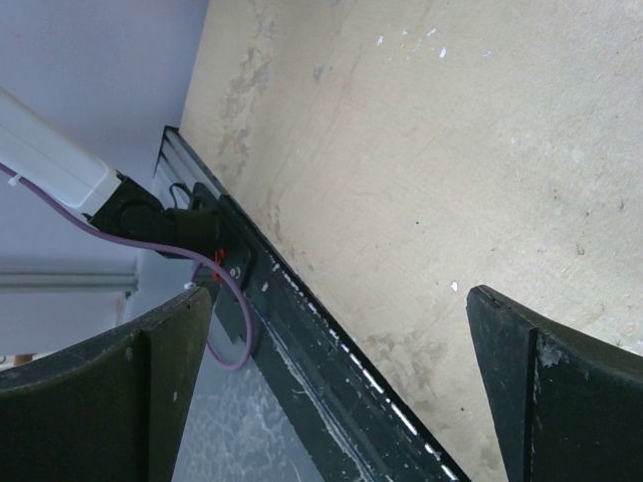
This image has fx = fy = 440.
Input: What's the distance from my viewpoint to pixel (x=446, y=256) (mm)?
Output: 293 millimetres
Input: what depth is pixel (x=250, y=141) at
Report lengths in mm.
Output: 526 millimetres
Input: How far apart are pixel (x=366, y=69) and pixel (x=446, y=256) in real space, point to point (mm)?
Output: 179 millimetres
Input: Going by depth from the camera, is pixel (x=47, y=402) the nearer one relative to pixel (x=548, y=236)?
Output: yes
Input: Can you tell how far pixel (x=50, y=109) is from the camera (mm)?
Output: 659 millimetres
